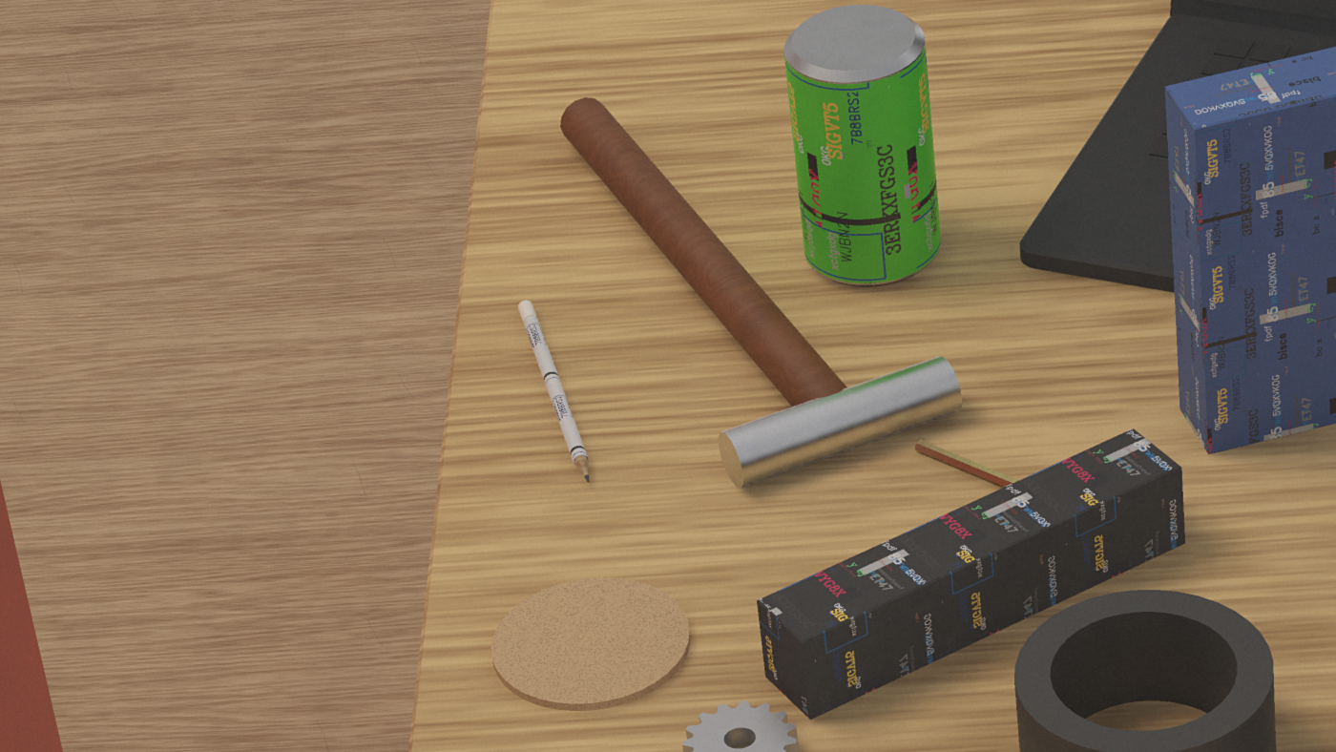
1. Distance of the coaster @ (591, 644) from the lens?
2.02 m
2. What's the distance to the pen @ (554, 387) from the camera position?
2.17 m
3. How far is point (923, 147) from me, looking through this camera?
2.19 m
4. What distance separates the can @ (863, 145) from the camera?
2.17 m
